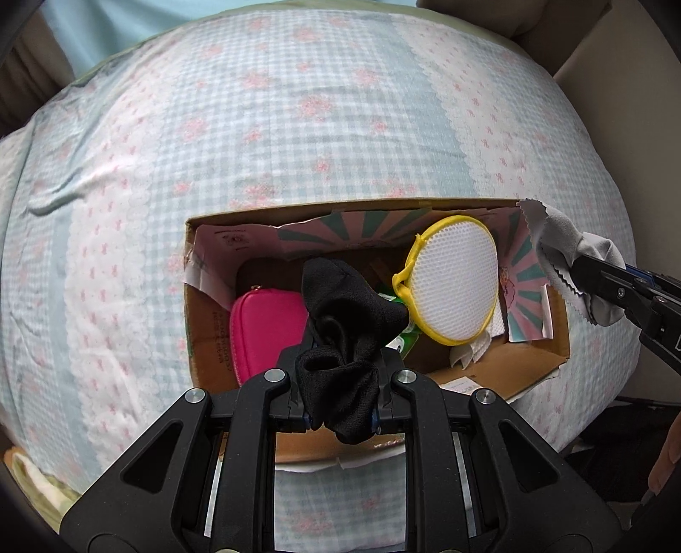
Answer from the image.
Input: Give me the depth of the spot at pixel [180, 203]. Use a full sentence.
Output: From the viewpoint of this photo, the spot at pixel [180, 203] is 0.265 m away.
Input: how far away is the spot at pixel [124, 313] from the camera in this shot
Use a full sentence.
Output: Measured from the camera, the spot at pixel [124, 313] is 0.228 m away.
Input: The spot at pixel [196, 300] and the spot at pixel [328, 215]: which of them is farther from the lens? Use a full sentence.
Output: From the camera's viewpoint, the farther of the spot at pixel [196, 300] and the spot at pixel [328, 215] is the spot at pixel [328, 215].
Input: Quick one: depth of the spot at pixel [215, 256]? Use a full sentence.
Output: Looking through the camera, the spot at pixel [215, 256] is about 0.193 m away.
